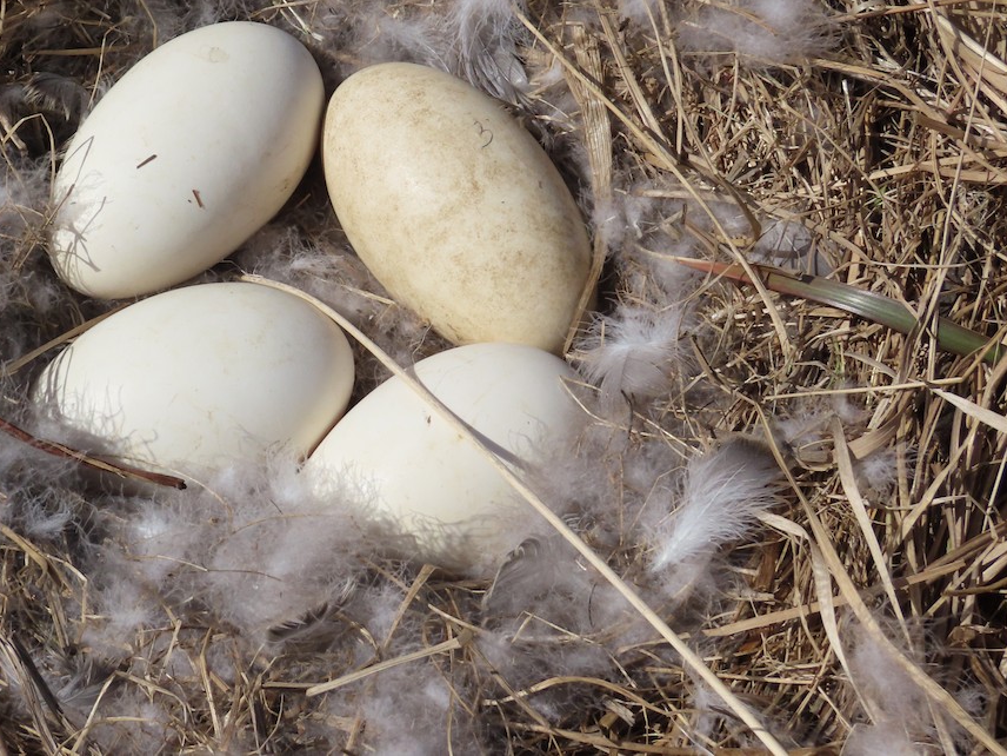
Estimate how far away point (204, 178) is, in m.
0.635
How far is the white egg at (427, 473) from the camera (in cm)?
60.0
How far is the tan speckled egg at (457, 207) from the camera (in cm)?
62.3
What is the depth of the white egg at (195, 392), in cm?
61.4
